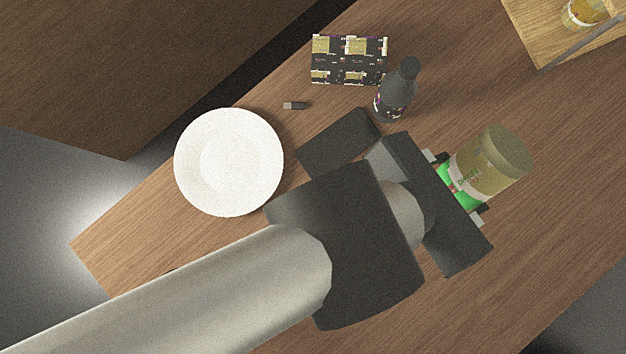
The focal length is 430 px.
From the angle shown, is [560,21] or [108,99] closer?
[560,21]

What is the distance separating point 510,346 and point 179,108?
1266 millimetres

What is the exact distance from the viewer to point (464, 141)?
830mm

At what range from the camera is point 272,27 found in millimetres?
1549

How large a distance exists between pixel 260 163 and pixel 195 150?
12.9 cm

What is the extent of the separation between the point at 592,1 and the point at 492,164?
19.16 inches

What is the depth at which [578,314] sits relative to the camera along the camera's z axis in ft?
4.898

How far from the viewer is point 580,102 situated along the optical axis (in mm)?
832

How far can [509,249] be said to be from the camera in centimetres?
80.6

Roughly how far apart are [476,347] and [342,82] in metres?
0.555

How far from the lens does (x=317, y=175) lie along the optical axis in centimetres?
82.2

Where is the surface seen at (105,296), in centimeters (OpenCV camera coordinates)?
(-74.2, 43.0, 154.2)

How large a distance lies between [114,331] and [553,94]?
0.857 meters

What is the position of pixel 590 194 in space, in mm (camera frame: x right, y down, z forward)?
(524, 33, 813)

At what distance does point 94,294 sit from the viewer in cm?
154.3

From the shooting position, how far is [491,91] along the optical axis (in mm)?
838

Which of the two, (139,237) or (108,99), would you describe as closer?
(139,237)

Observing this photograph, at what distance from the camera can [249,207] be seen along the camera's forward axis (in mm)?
808

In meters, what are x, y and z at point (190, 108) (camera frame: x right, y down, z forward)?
(-0.459, -0.258, 1.606)

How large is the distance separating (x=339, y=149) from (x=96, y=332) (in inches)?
23.88
